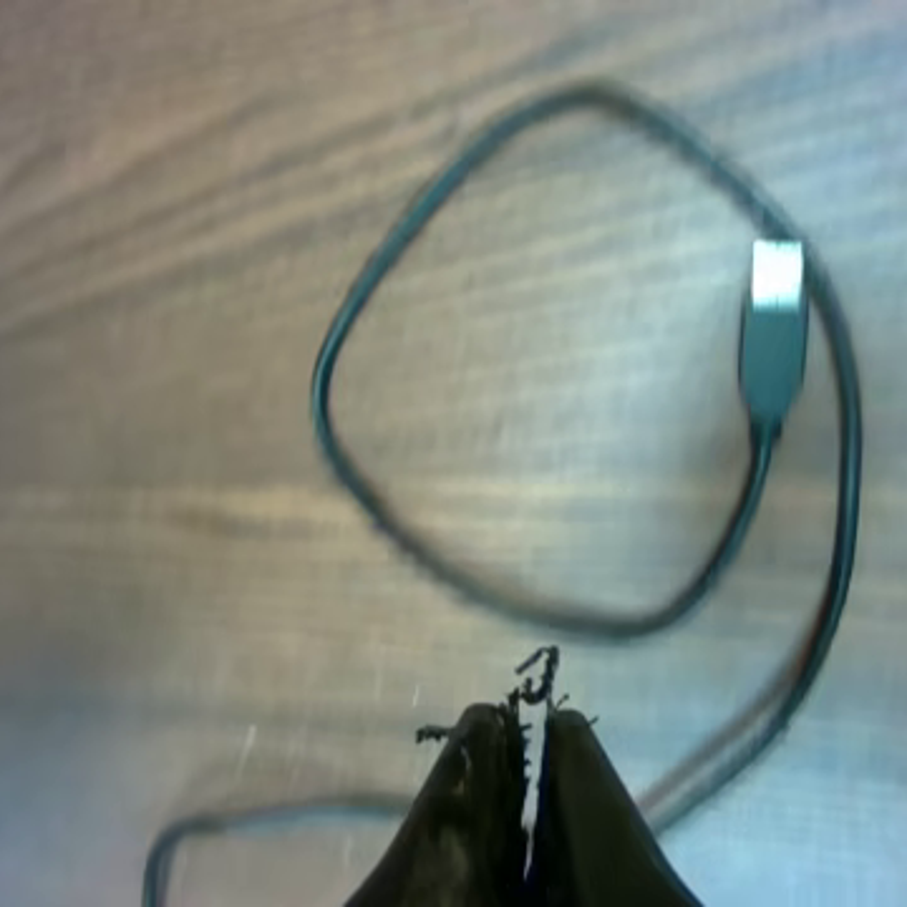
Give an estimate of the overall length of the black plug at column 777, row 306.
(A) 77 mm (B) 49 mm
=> (B)
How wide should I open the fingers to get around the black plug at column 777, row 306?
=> 16 mm
